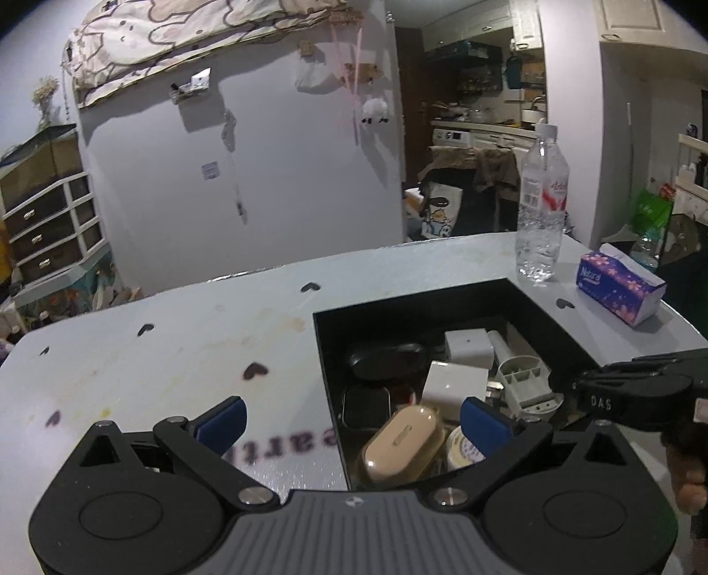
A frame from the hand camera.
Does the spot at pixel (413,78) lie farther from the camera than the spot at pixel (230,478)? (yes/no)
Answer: Yes.
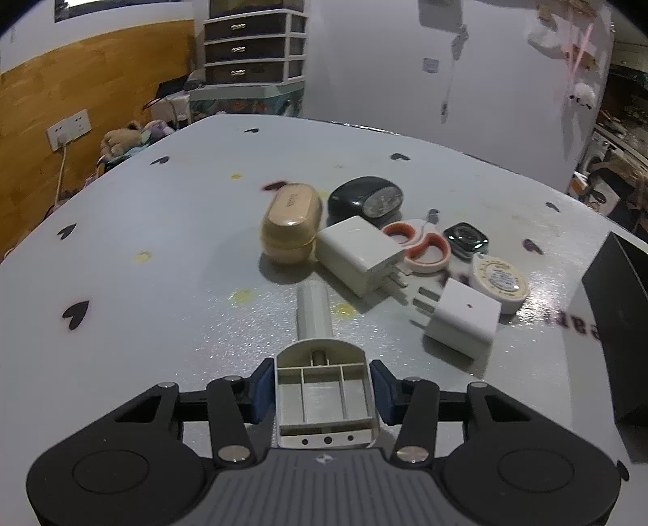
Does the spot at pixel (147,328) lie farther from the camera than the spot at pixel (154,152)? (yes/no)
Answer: No.
